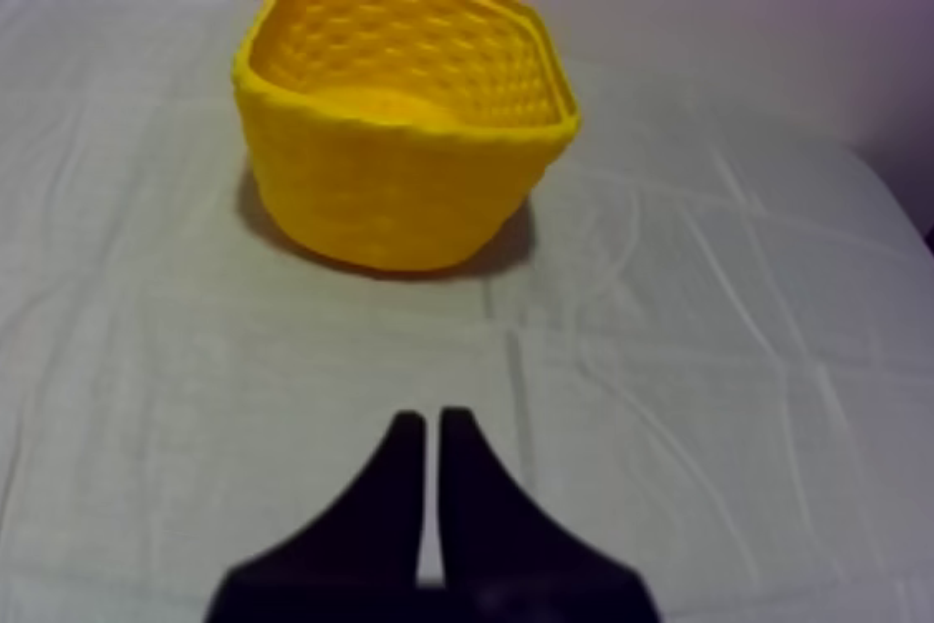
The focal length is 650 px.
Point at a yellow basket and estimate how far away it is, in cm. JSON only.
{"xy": [401, 171], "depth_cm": 28.7}
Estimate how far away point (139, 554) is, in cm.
22.3
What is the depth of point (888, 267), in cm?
52.7
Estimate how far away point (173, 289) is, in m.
0.312
